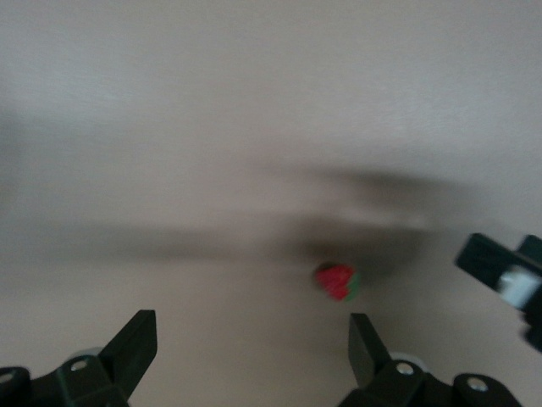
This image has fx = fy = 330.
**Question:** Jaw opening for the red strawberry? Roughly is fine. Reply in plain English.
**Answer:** Close to 3 cm.

